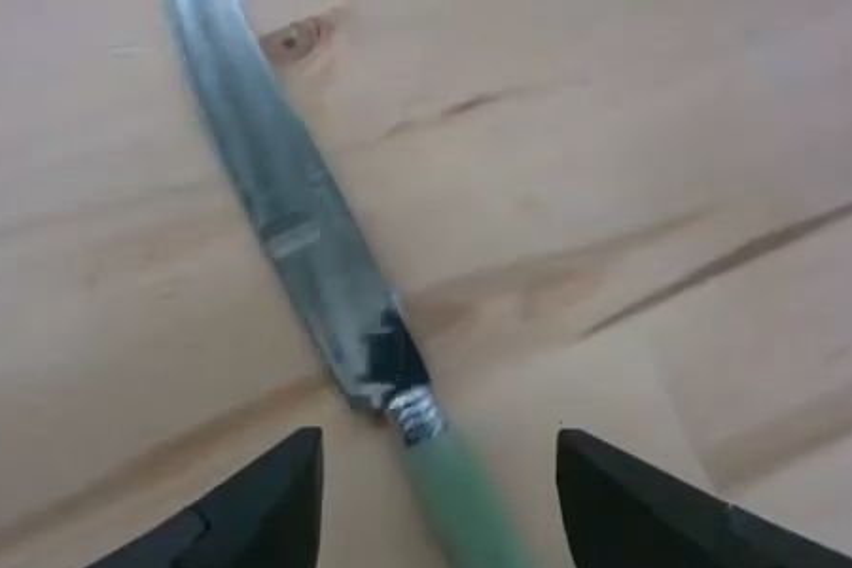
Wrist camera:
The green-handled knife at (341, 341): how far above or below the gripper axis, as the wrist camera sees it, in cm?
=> 1.3 cm up.
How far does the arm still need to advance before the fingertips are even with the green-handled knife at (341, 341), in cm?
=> ~2.3 cm.
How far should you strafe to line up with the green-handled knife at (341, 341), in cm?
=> 1.9 cm to the left.
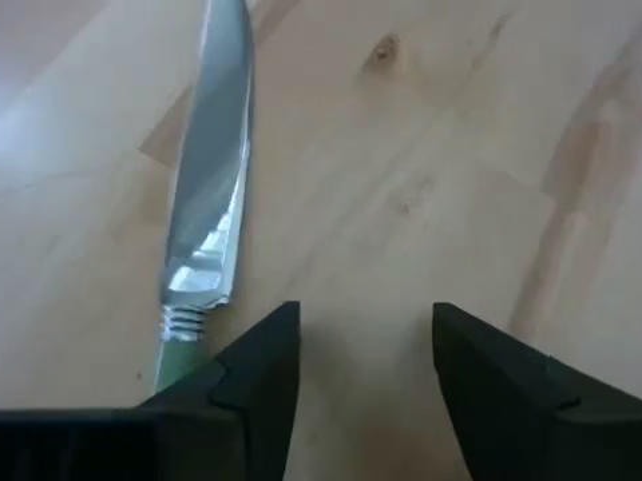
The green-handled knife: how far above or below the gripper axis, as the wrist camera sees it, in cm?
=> 2.1 cm up.
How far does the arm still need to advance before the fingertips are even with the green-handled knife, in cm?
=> ~1.7 cm.
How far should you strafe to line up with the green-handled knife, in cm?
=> 4.3 cm to the left.
